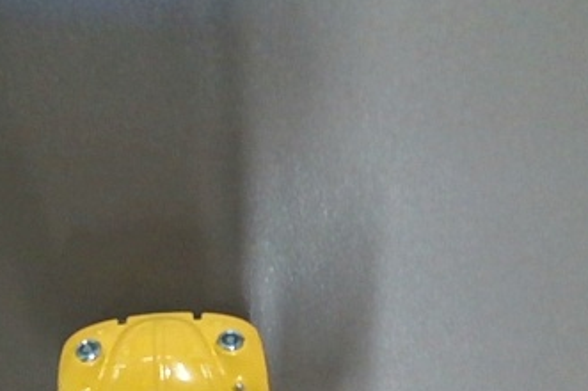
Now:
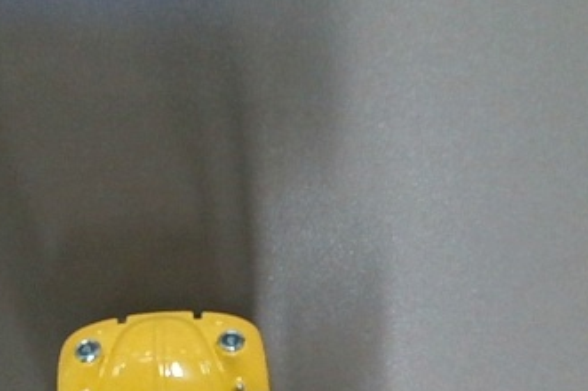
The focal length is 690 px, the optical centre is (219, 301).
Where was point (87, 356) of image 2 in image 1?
moved
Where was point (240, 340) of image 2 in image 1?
moved
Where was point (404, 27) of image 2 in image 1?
out of view
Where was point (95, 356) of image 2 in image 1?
moved
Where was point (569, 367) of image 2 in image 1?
out of view
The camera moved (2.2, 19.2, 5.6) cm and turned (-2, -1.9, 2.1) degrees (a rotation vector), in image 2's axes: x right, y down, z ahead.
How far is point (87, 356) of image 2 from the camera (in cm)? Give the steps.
Same point in image 1: it moved, so can't triangulate
Depth ≈ 14.8 cm
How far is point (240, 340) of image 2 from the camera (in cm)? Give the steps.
Same point in image 1: it moved, so can't triangulate
Depth ≈ 15.0 cm
